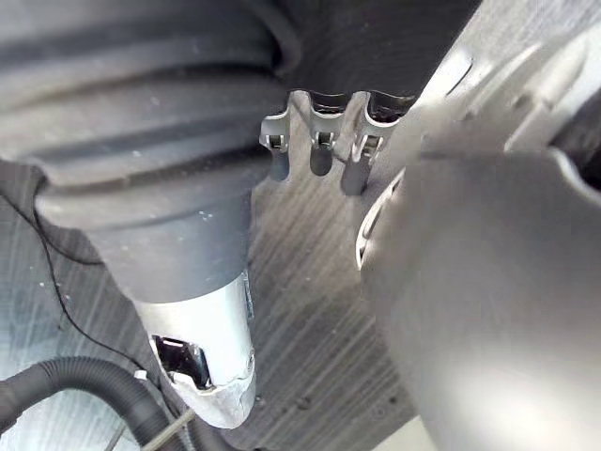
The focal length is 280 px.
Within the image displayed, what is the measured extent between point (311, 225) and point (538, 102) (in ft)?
1.532

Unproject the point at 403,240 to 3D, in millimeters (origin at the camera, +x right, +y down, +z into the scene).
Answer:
(58, 2, 147)

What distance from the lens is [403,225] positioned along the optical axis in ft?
0.504

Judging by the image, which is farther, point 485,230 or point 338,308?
point 338,308

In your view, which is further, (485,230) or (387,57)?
(485,230)

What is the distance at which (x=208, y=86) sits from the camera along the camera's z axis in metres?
0.037

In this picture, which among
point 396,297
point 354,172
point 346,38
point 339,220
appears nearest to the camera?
point 346,38

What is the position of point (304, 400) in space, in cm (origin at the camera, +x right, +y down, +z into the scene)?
(3.2, 42.8, 73.7)

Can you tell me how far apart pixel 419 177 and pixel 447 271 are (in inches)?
2.89

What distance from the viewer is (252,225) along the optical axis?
0.627 metres

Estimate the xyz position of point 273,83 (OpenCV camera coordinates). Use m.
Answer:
(-0.003, -0.025, 0.047)

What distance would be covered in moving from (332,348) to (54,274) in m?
0.819

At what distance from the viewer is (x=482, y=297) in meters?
0.099

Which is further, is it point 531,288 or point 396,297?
point 396,297

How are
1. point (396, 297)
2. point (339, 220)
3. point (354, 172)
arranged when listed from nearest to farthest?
1. point (396, 297)
2. point (354, 172)
3. point (339, 220)

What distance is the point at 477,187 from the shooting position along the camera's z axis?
12.7 cm

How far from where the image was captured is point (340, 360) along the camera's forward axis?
0.676m

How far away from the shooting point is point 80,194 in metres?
0.037

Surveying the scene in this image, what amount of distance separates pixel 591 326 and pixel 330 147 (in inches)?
5.53

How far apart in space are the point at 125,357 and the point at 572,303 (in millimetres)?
1023

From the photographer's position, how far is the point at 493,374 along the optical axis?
0.279ft

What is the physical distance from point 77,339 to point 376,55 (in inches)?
44.31

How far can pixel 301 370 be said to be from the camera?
710mm
